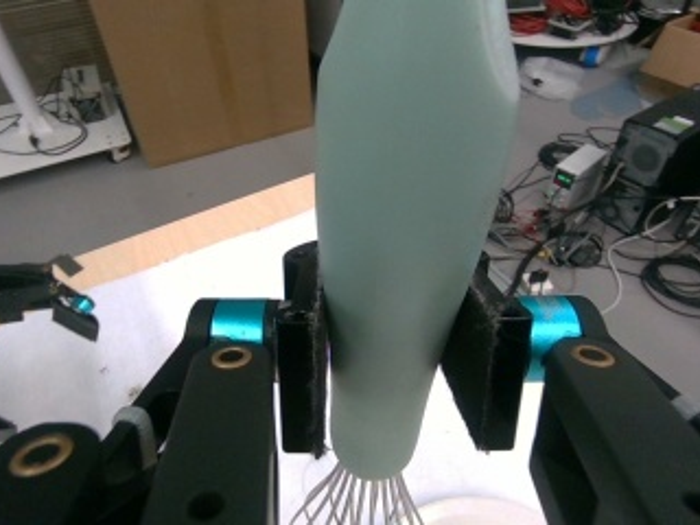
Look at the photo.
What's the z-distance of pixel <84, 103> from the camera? roughly 1.96 m
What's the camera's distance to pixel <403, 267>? roughly 0.07 m
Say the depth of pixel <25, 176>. roughly 1.86 m
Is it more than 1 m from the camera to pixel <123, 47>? yes
